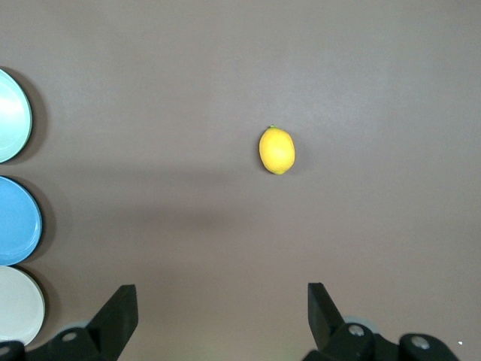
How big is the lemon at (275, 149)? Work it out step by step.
Real size ≈ 7.6 cm
Edges: (262, 136), (292, 165)
Apparent size = √((292 - 262)² + (165 - 136)²) = 42 px
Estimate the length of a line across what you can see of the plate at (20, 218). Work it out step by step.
Real size ≈ 16.1 cm
Edges: (21, 186), (21, 261)
Apparent size = 261 - 186 = 75 px
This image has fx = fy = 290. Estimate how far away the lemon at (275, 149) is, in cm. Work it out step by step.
Depth = focal length · real size / apparent size = 290 · 7.6 / 42 = 52.5 cm
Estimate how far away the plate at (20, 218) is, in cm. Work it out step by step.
Depth = focal length · real size / apparent size = 290 · 16.1 / 75 = 62.3 cm
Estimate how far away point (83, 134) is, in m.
0.587
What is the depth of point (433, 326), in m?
0.610
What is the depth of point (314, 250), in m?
0.599
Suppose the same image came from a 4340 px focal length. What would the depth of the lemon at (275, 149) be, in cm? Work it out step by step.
Depth = focal length · real size / apparent size = 4340 · 7.6 / 42 = 785.3 cm
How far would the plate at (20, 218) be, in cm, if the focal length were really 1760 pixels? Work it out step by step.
Depth = focal length · real size / apparent size = 1760 · 16.1 / 75 = 377.8 cm
